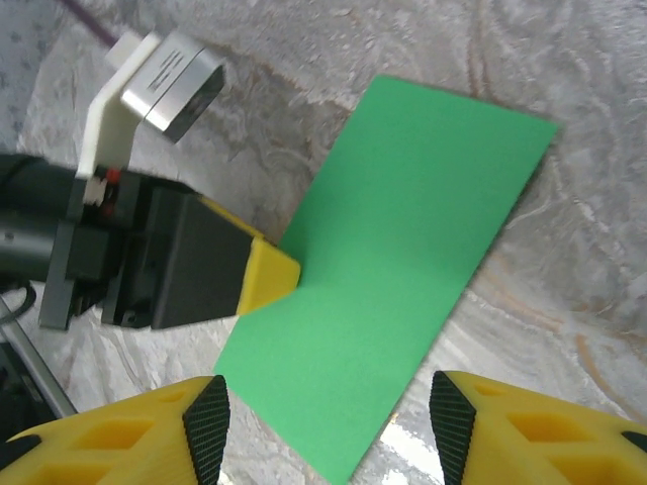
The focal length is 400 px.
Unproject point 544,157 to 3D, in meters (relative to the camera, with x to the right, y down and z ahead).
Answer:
(0.091, -0.036, 0.163)

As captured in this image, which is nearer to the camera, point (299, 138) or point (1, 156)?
point (1, 156)

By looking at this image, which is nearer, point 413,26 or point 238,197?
point 413,26

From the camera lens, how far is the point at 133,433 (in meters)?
0.071

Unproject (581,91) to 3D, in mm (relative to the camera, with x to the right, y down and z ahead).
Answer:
(104, -61, 158)

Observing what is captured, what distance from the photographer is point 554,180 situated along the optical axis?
0.524 ft

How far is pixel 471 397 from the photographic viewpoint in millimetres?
75

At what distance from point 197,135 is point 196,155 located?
0.015 m

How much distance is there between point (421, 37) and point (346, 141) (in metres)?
0.064

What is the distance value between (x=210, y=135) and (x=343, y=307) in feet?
0.545

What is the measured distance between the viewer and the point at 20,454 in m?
0.059

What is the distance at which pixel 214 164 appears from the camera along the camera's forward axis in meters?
0.279

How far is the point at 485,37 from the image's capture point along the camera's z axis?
0.182 metres

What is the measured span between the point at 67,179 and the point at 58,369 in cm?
28.6

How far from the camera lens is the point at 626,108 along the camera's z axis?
149 millimetres

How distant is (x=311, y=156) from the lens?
231mm
